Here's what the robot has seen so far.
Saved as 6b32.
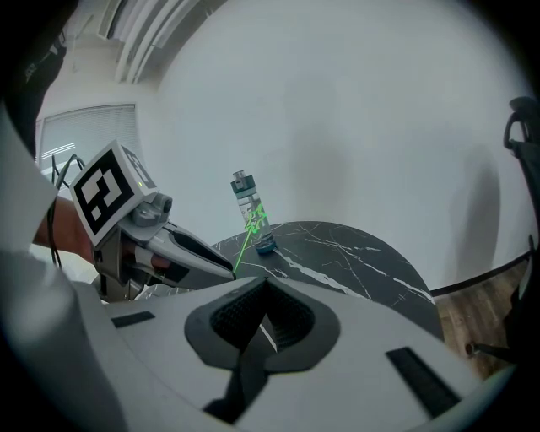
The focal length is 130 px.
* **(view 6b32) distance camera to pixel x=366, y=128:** 380 mm
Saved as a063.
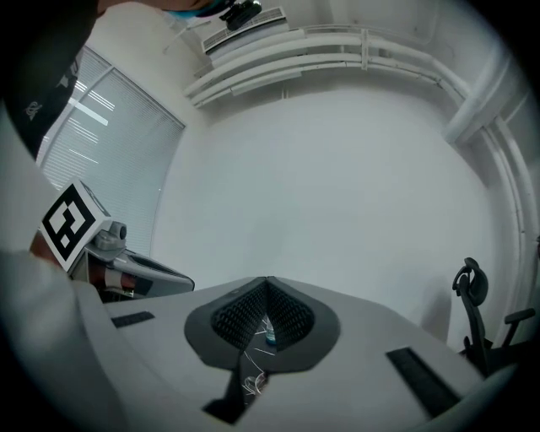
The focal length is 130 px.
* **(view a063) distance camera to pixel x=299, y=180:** 861 mm
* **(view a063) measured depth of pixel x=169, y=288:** 113 mm
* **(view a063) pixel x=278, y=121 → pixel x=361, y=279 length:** 1406 mm
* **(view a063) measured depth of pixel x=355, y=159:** 752 mm
